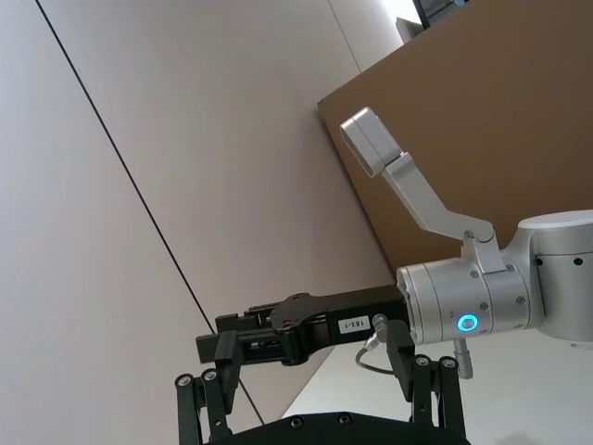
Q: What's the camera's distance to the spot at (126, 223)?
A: 20.6 inches
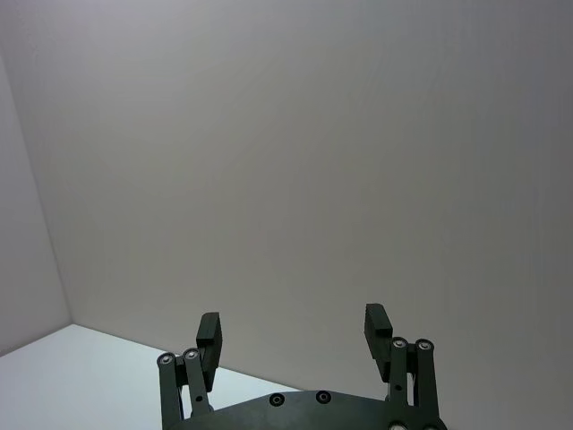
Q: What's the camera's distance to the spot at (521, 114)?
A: 12.1 inches
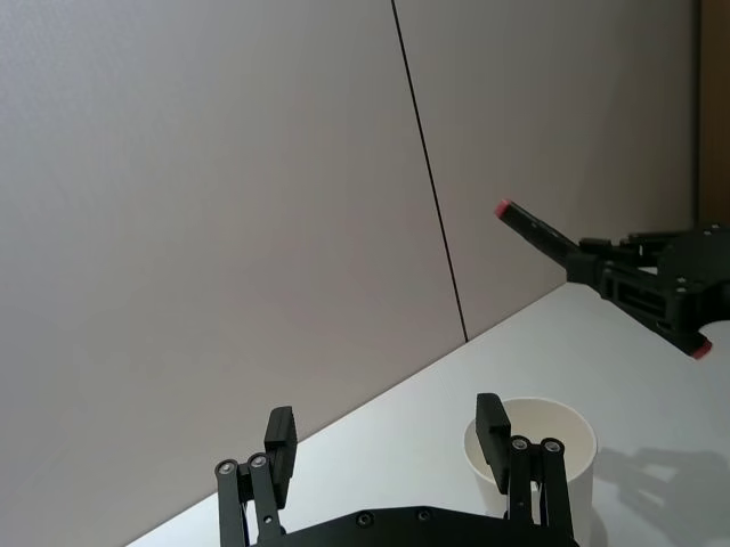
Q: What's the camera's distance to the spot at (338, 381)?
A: 21.6 inches
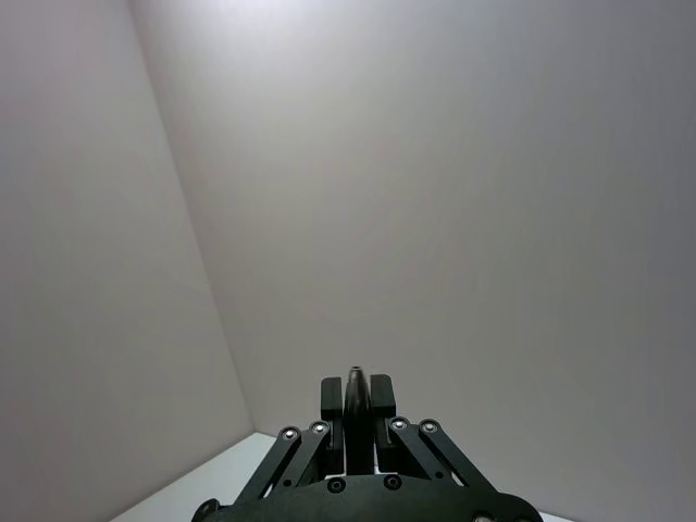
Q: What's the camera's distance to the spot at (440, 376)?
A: 23.6 inches
